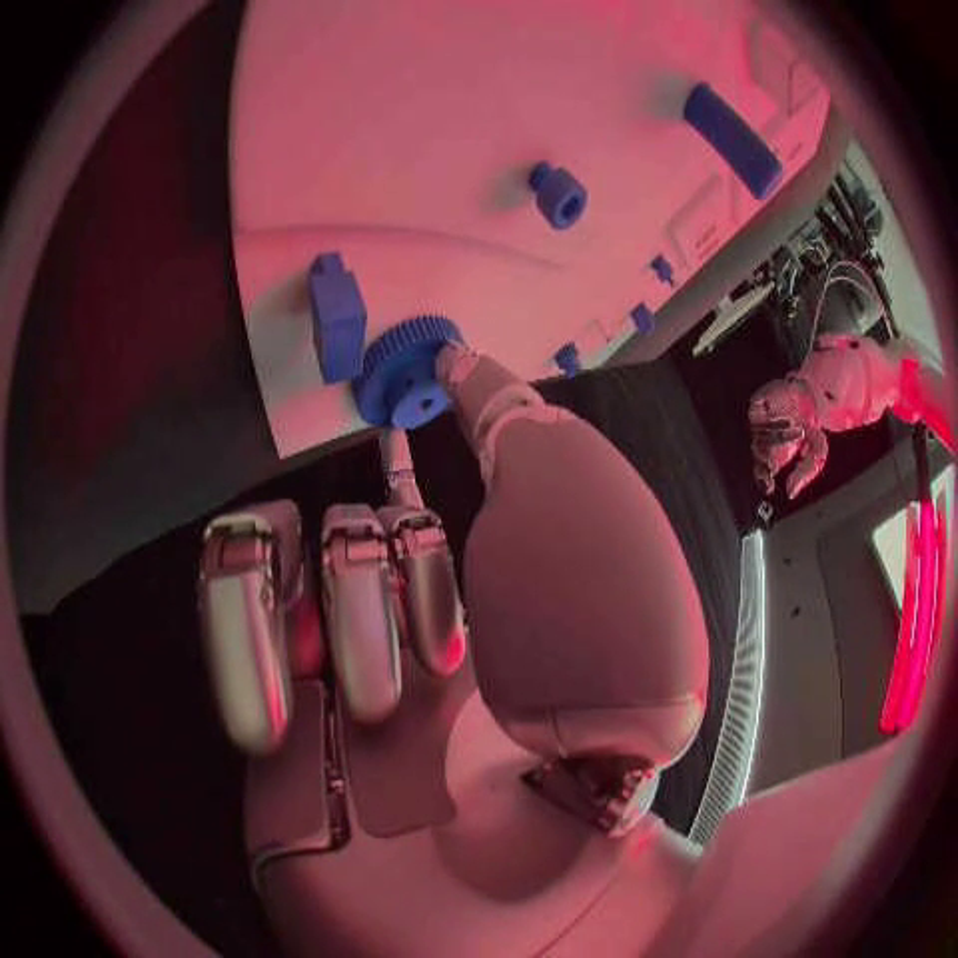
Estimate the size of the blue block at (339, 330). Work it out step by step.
Physical span ≈ 3.1 cm
Opposite edges: (332, 255), (345, 380)
Span in the image = sqrt((345 - 332)^2 + (380 - 255)^2) = 126 px
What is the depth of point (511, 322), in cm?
15.0
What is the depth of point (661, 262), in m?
0.152
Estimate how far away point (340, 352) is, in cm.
6.6
